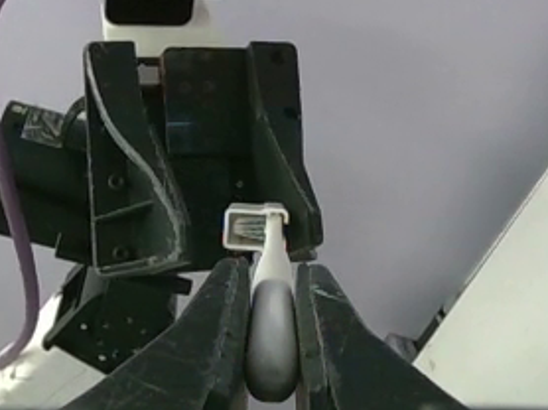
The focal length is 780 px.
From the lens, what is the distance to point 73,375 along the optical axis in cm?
45.9

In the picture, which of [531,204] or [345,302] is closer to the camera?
[345,302]

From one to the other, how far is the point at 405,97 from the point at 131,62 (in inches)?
18.85

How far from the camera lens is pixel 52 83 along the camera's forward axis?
2.355 ft

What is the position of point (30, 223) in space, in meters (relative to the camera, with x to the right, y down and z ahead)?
(-0.127, 0.010, 0.408)

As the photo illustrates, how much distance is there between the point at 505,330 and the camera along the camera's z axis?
71.7 centimetres

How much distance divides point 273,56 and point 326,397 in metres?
0.28

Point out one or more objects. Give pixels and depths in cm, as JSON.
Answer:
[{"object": "handle", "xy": [271, 340], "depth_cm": 11.4}]

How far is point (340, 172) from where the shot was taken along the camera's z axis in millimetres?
793

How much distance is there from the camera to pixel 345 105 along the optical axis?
760 mm

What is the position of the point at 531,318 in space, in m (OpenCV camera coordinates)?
(0.230, 0.101, 0.690)

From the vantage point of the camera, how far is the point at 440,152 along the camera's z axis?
0.79 metres

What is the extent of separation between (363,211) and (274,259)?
686 millimetres

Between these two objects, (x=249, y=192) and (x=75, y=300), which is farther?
(x=75, y=300)

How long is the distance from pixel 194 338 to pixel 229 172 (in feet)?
0.77

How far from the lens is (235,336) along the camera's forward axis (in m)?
0.11

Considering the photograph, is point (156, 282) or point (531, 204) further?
point (531, 204)

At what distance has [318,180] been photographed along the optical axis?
2.606ft
